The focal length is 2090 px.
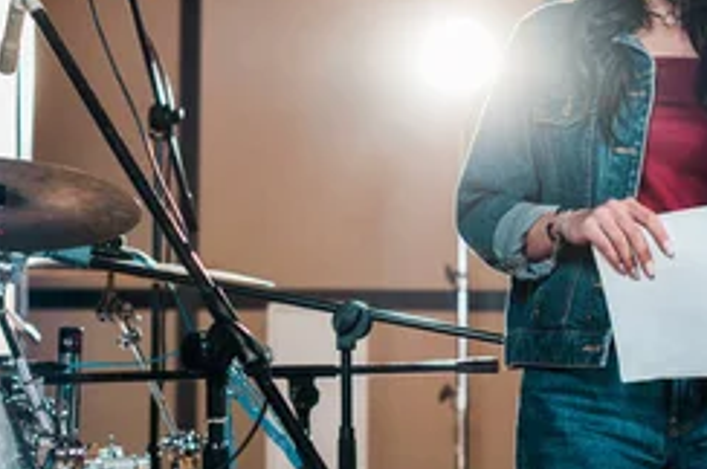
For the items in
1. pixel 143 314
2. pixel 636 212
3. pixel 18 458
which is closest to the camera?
pixel 636 212

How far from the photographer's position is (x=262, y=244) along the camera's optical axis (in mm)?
8785

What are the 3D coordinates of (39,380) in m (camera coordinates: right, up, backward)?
(-0.53, -0.25, -3.54)

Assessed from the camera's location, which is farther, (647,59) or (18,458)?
(18,458)

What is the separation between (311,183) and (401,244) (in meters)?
0.46

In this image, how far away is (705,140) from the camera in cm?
279

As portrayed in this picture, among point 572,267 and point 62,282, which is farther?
point 62,282

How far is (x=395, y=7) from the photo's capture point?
8773 millimetres

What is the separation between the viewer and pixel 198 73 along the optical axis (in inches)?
347

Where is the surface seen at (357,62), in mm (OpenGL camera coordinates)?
(18, 720, -8764)

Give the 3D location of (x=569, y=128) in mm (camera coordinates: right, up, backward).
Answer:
(284, 140, -2799)

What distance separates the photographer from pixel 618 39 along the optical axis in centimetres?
280

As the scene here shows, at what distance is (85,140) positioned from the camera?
8865 millimetres

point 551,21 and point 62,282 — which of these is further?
point 62,282

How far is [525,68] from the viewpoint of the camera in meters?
2.85

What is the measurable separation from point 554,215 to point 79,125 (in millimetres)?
6358

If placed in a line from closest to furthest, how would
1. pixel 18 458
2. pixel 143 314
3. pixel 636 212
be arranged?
pixel 636 212 → pixel 18 458 → pixel 143 314

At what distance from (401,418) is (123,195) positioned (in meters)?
5.16

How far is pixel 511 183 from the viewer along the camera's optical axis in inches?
112

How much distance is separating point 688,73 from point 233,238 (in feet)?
20.0

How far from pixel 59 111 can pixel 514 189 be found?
20.6 ft

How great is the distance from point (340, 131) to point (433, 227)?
562 mm

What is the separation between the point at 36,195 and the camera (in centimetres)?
356
